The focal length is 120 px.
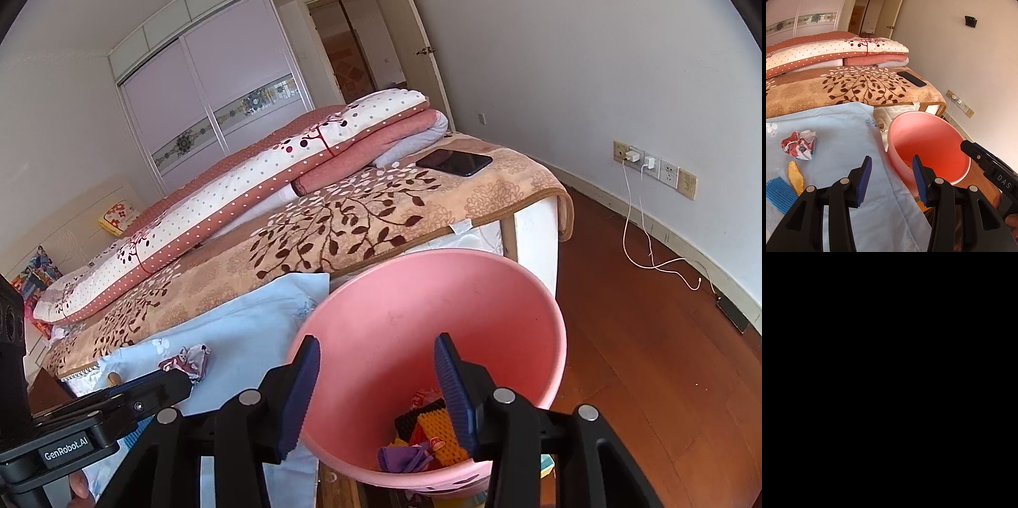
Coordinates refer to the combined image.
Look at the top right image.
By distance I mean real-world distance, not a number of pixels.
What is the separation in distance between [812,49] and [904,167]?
569mm

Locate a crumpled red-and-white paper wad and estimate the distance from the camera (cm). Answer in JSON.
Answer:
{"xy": [799, 145], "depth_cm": 16.4}

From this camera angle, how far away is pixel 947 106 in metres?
1.344

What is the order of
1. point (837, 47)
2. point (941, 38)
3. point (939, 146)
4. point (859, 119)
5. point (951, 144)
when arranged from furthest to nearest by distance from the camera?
1. point (941, 38)
2. point (837, 47)
3. point (939, 146)
4. point (951, 144)
5. point (859, 119)

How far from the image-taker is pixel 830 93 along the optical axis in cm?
34.7

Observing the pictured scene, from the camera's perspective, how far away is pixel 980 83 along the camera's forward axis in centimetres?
92.5

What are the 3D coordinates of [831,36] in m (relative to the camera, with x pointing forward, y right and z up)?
(0.908, -0.669, 0.988)

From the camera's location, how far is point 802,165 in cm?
17.7

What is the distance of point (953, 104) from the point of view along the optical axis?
1257 mm

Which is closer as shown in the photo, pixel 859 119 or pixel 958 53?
pixel 859 119

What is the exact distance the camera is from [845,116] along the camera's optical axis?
0.291m

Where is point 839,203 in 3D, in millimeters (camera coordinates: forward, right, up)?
(53, -30, -44)

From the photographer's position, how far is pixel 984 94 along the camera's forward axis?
35.71 inches

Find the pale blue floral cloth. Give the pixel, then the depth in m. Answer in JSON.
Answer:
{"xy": [845, 135], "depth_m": 0.258}

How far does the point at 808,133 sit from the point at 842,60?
43.3 centimetres

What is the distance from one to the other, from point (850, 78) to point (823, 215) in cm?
44.0

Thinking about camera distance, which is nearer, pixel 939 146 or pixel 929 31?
pixel 939 146

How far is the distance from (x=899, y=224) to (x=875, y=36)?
3.532 metres

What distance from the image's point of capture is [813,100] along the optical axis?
313mm
